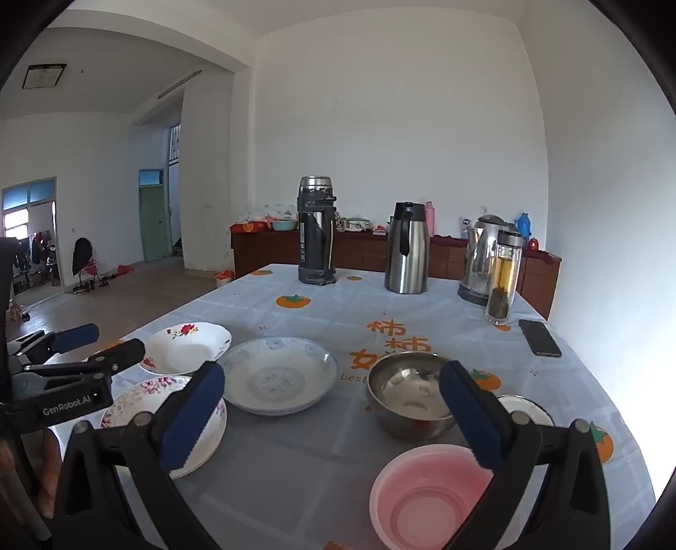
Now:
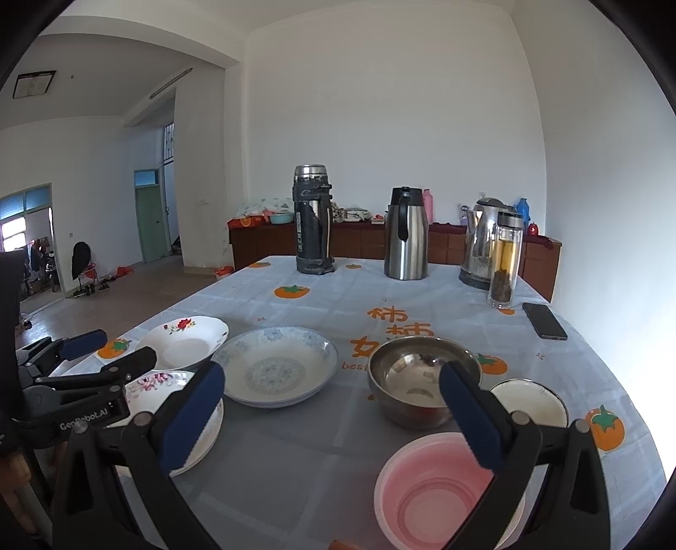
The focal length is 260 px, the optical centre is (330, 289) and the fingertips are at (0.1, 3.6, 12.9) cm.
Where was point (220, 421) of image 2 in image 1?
[223, 426]
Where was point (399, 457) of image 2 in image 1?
[395, 465]
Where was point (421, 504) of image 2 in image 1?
[413, 510]
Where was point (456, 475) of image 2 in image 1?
[447, 484]
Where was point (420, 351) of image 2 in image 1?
[417, 366]
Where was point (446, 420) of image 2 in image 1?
[439, 433]
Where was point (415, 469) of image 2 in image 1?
[409, 477]
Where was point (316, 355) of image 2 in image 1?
[317, 365]
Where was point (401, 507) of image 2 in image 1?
[394, 512]
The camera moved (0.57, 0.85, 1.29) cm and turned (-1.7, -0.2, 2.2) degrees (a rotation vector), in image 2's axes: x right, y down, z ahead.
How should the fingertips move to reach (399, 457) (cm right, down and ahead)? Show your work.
Match in image 1: (395, 465)
Lens distortion: too large to triangulate
Depth by eye: about 16.1 cm
Right of the camera: about 5.3 cm
Down from the camera: about 12.7 cm
From the fingertips = (right, down, depth) - fingertips = (5.3, 12.7, 16.1) - (0.1, 3.6, 12.9) = (5.2, 9.1, 3.2) cm
If I closed now, would that point be between the fingertips? no
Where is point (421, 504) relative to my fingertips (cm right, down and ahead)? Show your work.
Match in image 1: (413, 510)
Lens distortion: too large to triangulate
Depth by eye: about 14.8 cm
Right of the camera: about 7.5 cm
Down from the camera: about 17.6 cm
From the fingertips = (right, down, depth) - fingertips = (7.5, 17.6, 14.8) - (0.1, 3.6, 12.9) = (7.4, 14.0, 1.9) cm
If I closed now, would that point be between the fingertips? no
